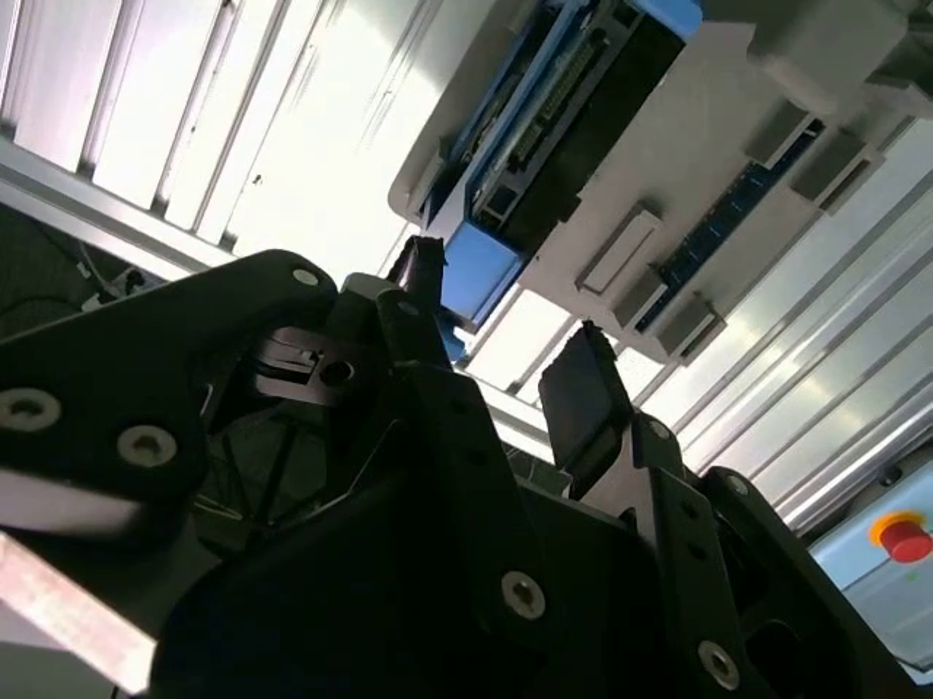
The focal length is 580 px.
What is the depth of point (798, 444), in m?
0.42
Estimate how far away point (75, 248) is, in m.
1.18
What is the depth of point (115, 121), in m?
0.30
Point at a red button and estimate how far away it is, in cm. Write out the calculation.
Pixel: (908, 545)
Edges: (906, 522), (906, 562)
Span in the image = 562 - 522 = 40 px
True span ≈ 2.8 cm
Distance from the camera = focal length * true span / span in the image = 580 * 2.8 / 40 = 40.6 cm
